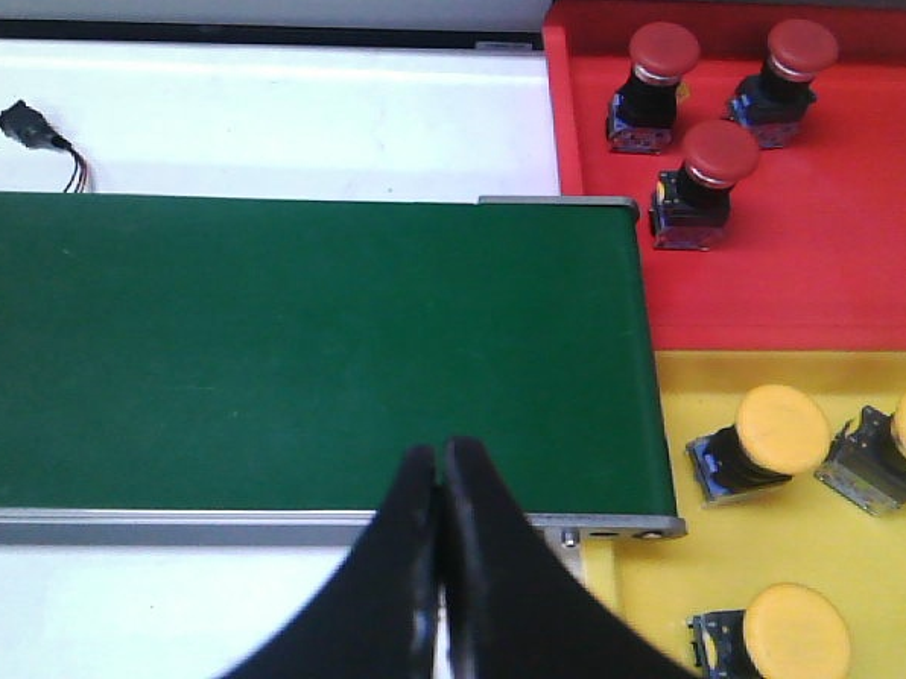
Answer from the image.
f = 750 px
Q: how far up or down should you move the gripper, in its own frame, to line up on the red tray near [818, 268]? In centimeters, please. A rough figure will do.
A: The gripper should go 6 centimeters down.
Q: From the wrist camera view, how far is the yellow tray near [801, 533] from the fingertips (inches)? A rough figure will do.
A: Distance is 12 inches.
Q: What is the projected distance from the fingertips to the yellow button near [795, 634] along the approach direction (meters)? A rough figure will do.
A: It's 0.11 meters.
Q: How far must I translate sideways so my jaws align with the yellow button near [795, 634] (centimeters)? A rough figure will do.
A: Approximately 12 centimeters right.
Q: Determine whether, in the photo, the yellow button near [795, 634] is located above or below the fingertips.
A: The yellow button near [795, 634] appears below the fingertips in the photo.
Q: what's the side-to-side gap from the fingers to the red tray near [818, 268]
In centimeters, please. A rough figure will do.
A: About 21 centimeters right.
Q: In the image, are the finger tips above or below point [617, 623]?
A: In the image, the finger tips are above point [617, 623].
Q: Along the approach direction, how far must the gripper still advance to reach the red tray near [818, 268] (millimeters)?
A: 313 millimeters forward.
